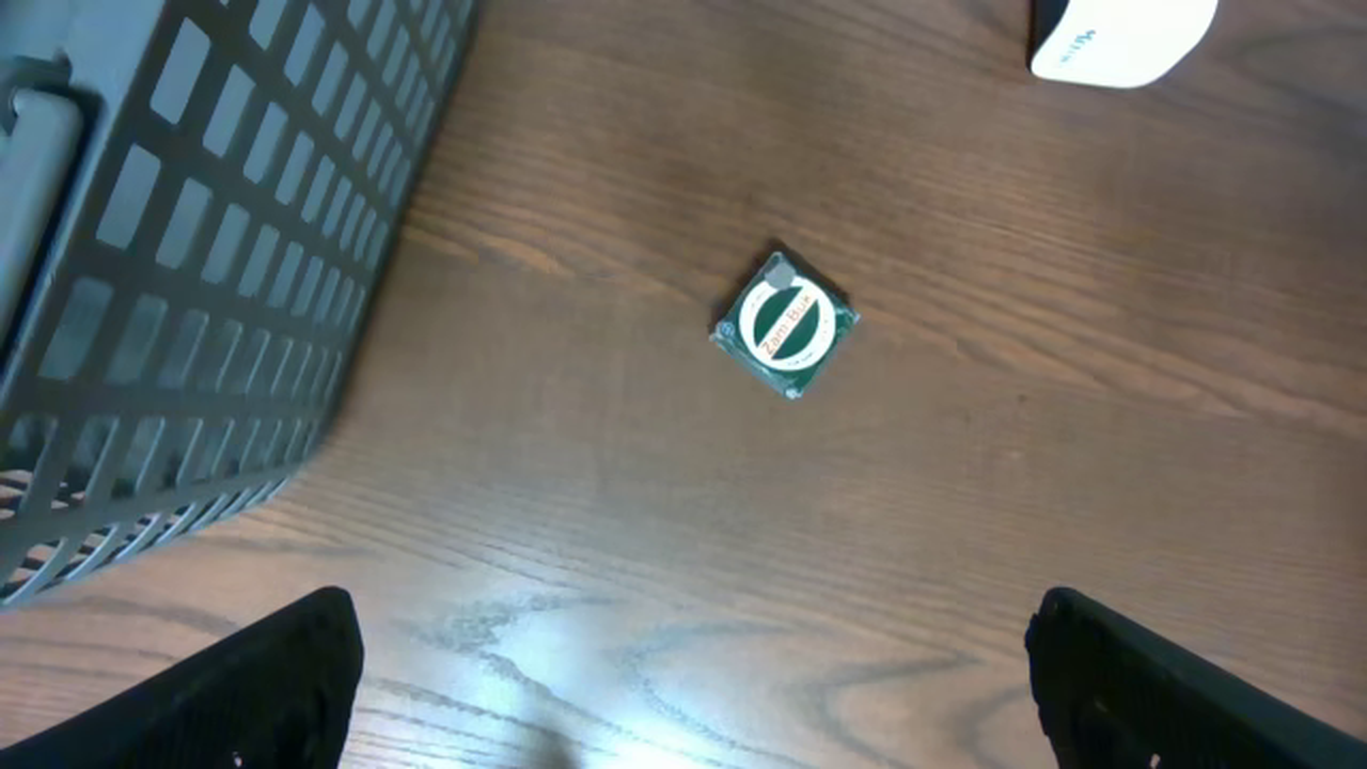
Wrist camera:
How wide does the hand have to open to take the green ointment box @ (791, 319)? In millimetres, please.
64 millimetres
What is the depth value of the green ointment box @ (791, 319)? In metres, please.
0.404 metres
